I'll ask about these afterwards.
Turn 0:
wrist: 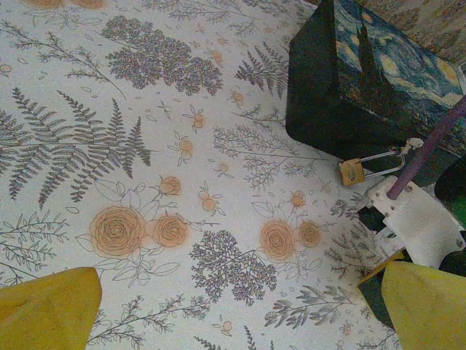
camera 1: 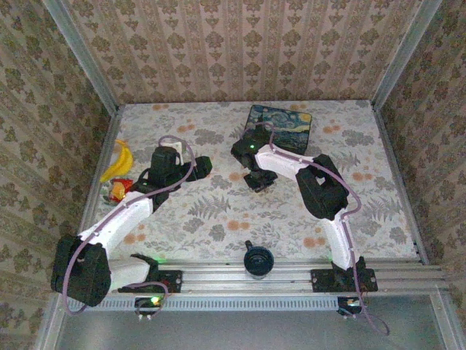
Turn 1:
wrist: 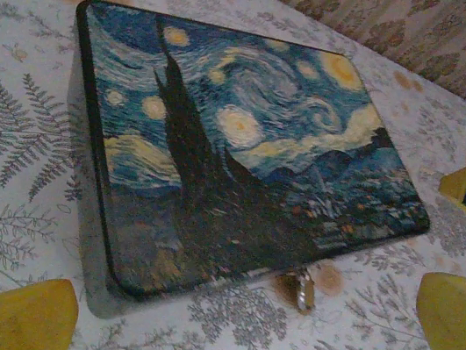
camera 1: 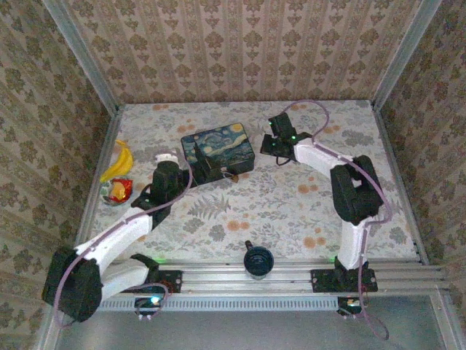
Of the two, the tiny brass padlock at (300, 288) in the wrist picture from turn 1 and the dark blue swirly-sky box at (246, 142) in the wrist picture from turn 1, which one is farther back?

The tiny brass padlock.

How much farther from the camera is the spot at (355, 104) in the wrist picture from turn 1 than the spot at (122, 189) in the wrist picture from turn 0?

6 cm.

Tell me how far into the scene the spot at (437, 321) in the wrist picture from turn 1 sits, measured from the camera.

Roughly 8 cm.

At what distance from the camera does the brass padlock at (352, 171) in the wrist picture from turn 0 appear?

Roughly 34 cm.

